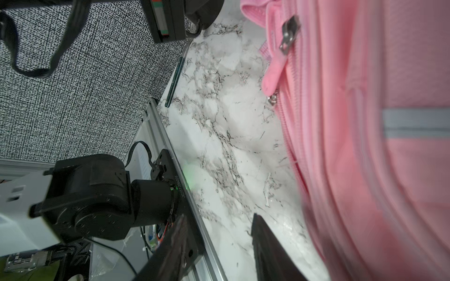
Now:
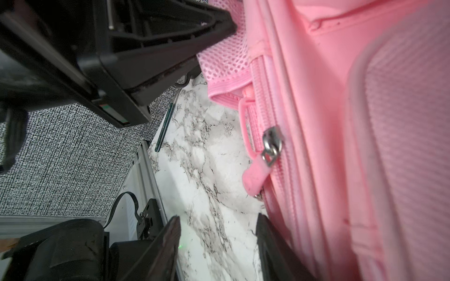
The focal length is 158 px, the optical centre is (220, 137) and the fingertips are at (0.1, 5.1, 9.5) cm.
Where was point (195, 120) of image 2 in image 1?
[207, 72]
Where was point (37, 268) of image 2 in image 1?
[77, 184]
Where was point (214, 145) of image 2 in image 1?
[227, 95]
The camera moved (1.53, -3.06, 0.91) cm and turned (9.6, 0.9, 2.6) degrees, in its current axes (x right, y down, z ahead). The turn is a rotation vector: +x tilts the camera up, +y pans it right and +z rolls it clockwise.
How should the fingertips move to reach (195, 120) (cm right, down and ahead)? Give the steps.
Same point in image 1: (207, 72)
Lens distortion: small, but non-square pixels can throw off triangulation
Depth: about 30.3 cm
Right of the camera = (x - centre x) * depth / focal length = (195 - 220) * 30.3 / 158 = -4.8 cm
Down from the camera = (y - centre y) * depth / focal length = (120 - 137) * 30.3 / 158 = -3.3 cm
From the fingertips = (right, down, depth) - fingertips = (-4.8, -3.3, 30.3) - (0.1, 5.1, 9.5) = (-4.9, -8.4, 20.8) cm
Between the fingers? no
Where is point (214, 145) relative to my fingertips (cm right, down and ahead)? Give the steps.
Same point in image 1: (227, 95)
Lens distortion: small, but non-square pixels can throw off triangulation
Depth: about 23.8 cm
Right of the camera = (x - centre x) * depth / focal length = (214 - 220) * 23.8 / 158 = -0.9 cm
Down from the camera = (y - centre y) * depth / focal length = (145 - 137) * 23.8 / 158 = 1.2 cm
From the fingertips = (right, down, depth) - fingertips = (-0.9, 1.2, 23.8) - (0.1, 5.1, 9.5) = (-1.0, -3.9, 14.3) cm
Between the fingers? no
